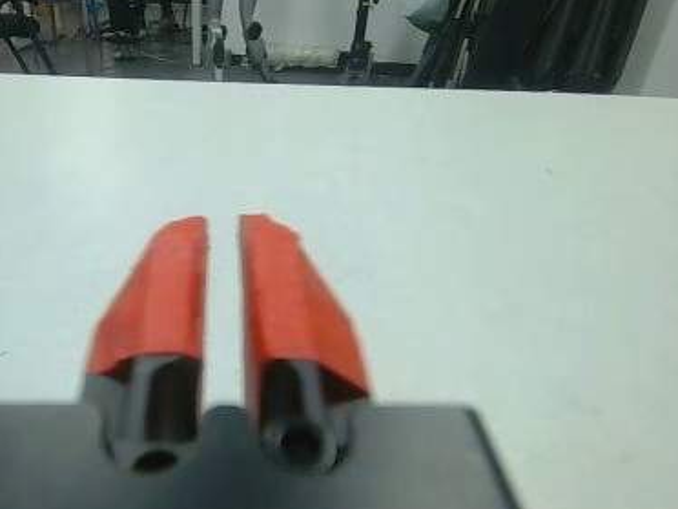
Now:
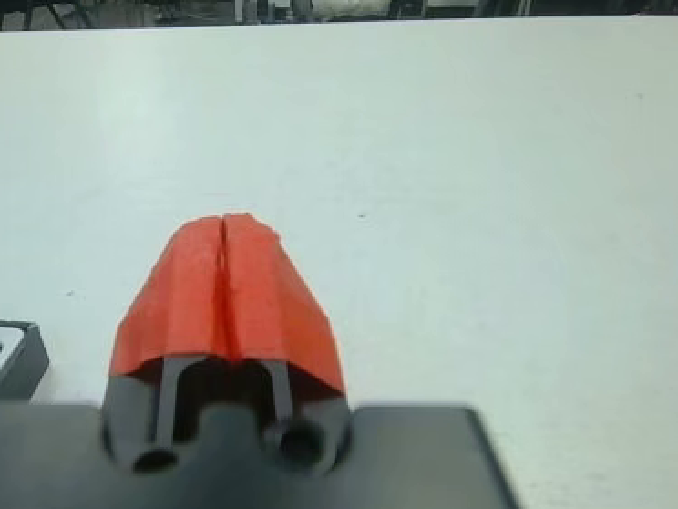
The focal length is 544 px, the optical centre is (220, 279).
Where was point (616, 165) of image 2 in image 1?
[523, 238]
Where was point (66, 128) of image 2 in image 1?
[12, 178]
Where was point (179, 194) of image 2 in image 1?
[120, 252]
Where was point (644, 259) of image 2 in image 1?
[541, 332]
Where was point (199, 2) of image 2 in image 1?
[157, 43]
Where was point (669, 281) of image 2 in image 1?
[562, 354]
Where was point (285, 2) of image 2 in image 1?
[240, 50]
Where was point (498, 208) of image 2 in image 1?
[416, 278]
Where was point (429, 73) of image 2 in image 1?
[363, 140]
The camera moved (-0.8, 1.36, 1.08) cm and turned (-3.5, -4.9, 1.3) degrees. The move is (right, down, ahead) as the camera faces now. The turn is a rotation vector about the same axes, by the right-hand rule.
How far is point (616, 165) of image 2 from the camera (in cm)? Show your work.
Match in image 1: (523, 238)
Lens distortion: small
Corrected for the turn = (523, 238) rotated by (3.5, 4.9, -1.3) degrees = (588, 193)
Parallax in x = 588 - 616 = -28 px
Pixels from centre = 588 - 220 = 368 px
Depth = (focal length * move right - pixels from centre * move ahead) / parallax = (544 * (-0.8) - 368 * 1.08) / (-28) = (-435.2 - 397.44) / (-28) = -832.64 / (-28) = 29.7 cm
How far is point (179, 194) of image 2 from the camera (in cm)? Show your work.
Match in image 1: (120, 252)
Lens distortion: small
Corrected for the turn = (120, 252) rotated by (3.5, 4.9, -1.3) degrees = (166, 221)
Parallax in y = 221 - 194 = 27 px
Pixels from centre = 221 - 279 = -58 px
Depth = (focal length * move down - pixels from centre * move ahead) / parallax = (544 * 1.36 - (-58) * 1.08) / 27 = (739.84 - (-62.64)) / 27 = 802.48 / 27 = 29.7 cm
